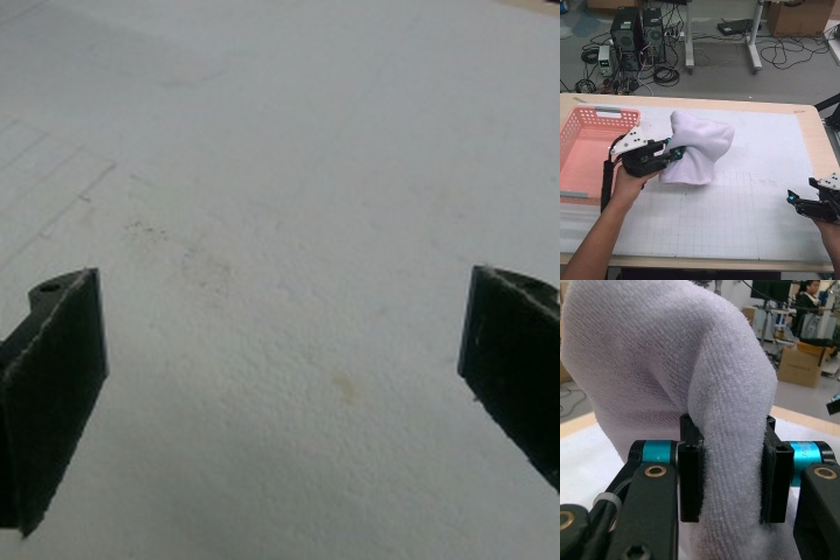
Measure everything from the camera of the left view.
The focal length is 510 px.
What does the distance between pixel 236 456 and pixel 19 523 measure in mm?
82

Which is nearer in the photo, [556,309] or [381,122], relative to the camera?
[556,309]

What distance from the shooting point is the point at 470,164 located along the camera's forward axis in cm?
23.6

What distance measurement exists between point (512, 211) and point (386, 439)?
120mm

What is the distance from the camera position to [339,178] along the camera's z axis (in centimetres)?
22.0

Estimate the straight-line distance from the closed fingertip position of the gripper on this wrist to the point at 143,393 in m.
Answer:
0.060

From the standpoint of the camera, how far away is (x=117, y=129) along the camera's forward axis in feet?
0.741

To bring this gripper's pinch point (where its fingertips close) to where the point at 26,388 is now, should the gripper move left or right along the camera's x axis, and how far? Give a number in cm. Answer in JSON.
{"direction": "left", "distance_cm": 3.3}

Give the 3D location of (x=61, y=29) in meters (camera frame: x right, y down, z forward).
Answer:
(-0.125, -0.144, 0.277)

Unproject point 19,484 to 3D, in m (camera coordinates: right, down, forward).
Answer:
(-0.035, 0.028, 0.065)

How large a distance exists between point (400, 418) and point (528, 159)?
0.151 metres

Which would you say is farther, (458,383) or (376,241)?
(376,241)

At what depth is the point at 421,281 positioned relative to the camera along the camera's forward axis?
19.1cm

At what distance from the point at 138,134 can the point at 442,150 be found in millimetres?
139

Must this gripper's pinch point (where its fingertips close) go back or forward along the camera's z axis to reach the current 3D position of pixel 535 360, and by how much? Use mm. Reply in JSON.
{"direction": "back", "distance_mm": 28}

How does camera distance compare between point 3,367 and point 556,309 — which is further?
point 556,309

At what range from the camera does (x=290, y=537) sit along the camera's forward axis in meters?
0.132

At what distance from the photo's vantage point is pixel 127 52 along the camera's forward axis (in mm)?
268

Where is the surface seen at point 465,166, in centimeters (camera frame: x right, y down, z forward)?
(8.2, -5.1, 23.5)

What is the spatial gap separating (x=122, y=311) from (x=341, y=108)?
0.153 m

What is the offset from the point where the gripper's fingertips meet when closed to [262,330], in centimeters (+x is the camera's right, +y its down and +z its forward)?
(-0.4, 0.8, 5.6)

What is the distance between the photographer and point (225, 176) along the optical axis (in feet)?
0.700

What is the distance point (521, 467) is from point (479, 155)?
0.144m

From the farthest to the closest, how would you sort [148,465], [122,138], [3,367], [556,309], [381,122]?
[381,122], [122,138], [148,465], [556,309], [3,367]

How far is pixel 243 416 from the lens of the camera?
5.91 inches

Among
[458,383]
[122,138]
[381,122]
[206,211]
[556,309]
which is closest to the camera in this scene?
[556,309]

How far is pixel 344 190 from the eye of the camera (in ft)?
0.710
